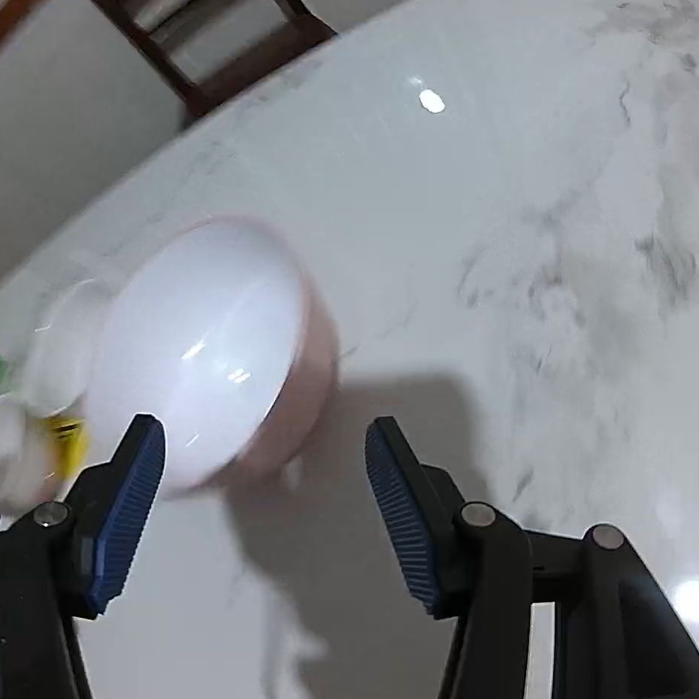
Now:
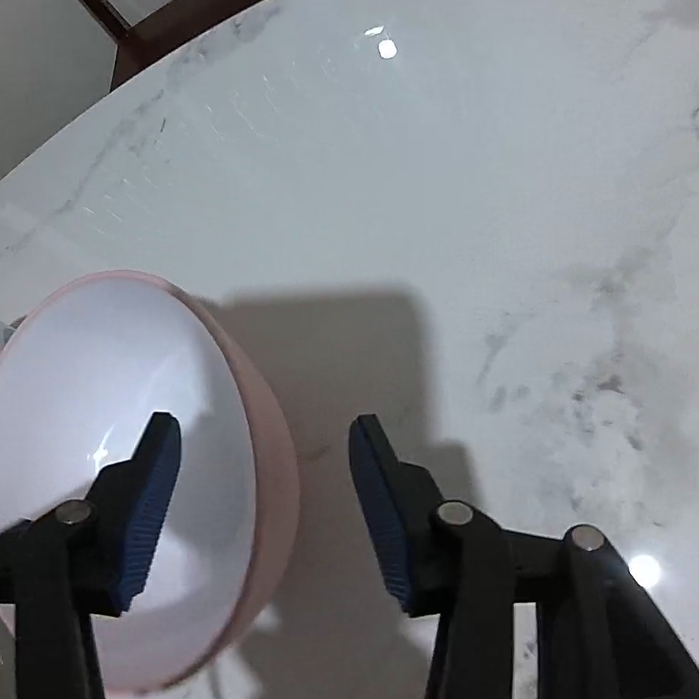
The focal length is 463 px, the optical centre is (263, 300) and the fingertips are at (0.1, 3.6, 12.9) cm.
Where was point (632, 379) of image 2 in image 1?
[572, 276]
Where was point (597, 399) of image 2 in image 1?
[545, 292]
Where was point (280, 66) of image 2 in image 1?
[321, 103]
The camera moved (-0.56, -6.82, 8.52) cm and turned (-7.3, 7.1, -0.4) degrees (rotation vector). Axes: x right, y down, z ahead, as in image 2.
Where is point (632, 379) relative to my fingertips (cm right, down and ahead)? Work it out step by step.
Match in image 1: (572, 276)
Lens distortion: too large to triangulate
Depth by eye ≈ 13.3 cm
Right of the camera ≈ 14.1 cm
Down from the camera ≈ 3.0 cm
From the fingertips = (right, down, depth) - fingertips = (14.1, 3.0, 13.3) - (0.1, 3.6, 12.9) = (14.0, -0.6, 0.4) cm
Would closing now pinch that exact spot? no
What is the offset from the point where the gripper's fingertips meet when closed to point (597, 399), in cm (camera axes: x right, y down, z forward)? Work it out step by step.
Match in image 1: (545, 292)
Lens distortion: too large to triangulate
Depth by eye ≈ 13.8 cm
Right of the camera ≈ 12.6 cm
Down from the camera ≈ 3.7 cm
From the fingertips = (right, down, depth) - fingertips = (12.6, 3.7, 13.8) - (0.1, 3.6, 12.9) = (12.5, 0.1, 0.9) cm
Would closing now pinch that exact spot? no
